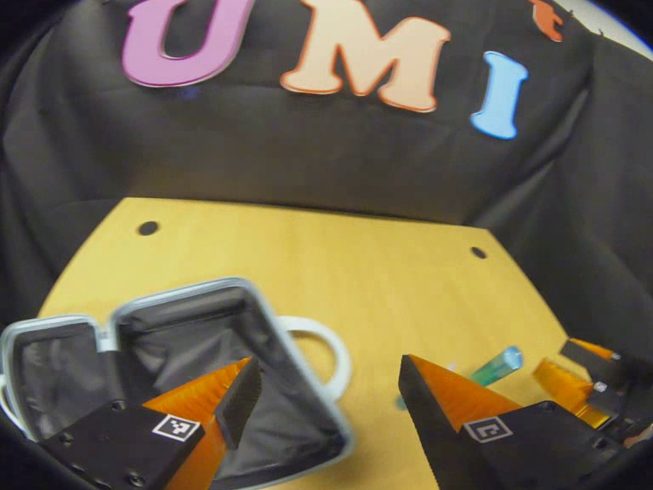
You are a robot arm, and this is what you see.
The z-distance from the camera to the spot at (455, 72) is 42.5cm.
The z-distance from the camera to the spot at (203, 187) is 59.3cm.
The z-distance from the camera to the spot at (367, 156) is 56.6cm.
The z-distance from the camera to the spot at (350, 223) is 66.0cm.
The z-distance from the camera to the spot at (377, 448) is 24.0cm.
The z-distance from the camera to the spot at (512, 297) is 52.2cm.
